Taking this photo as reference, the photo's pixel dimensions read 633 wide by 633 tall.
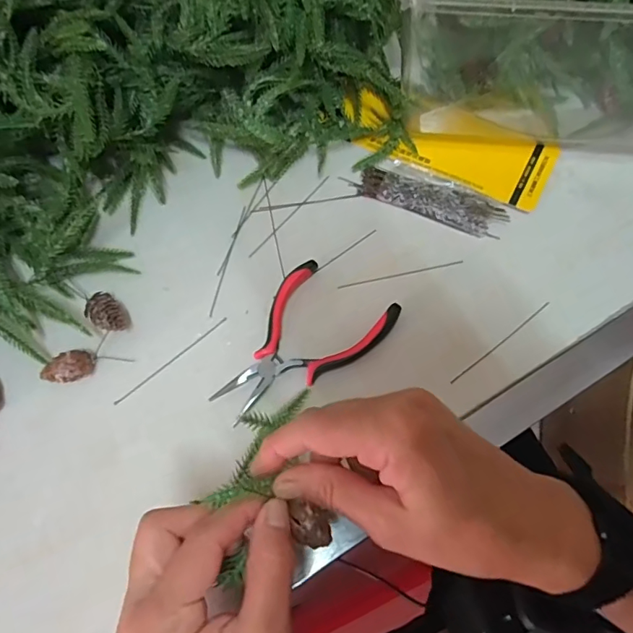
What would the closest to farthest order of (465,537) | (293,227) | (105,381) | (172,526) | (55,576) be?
(465,537), (172,526), (55,576), (105,381), (293,227)

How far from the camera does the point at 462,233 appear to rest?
0.403m

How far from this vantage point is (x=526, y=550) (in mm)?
210

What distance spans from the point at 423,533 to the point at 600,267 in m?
0.283

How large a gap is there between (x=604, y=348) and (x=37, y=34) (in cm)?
46.7

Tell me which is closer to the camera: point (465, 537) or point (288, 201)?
point (465, 537)

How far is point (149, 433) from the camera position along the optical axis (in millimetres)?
355

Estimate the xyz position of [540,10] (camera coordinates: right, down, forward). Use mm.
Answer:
(130, -177, 291)

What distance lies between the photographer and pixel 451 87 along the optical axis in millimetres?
444

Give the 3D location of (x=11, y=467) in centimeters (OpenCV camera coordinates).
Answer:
(-21.1, 10.5, 34.7)

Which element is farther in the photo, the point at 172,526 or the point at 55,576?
the point at 55,576

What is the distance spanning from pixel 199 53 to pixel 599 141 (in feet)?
1.083

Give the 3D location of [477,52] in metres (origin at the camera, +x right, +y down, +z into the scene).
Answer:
(0.138, -0.226, 0.430)

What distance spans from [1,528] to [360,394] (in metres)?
0.256

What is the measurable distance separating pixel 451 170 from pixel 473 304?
0.395ft

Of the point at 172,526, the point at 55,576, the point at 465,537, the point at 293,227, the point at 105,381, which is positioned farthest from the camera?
the point at 293,227

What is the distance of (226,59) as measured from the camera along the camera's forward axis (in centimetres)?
38.6

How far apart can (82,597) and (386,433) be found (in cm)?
24.4

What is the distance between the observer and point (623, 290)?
0.381 metres

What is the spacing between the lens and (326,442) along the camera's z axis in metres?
0.226

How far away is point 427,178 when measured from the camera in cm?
41.6

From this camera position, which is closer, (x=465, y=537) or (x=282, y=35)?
(x=465, y=537)

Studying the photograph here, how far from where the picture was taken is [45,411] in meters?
0.364
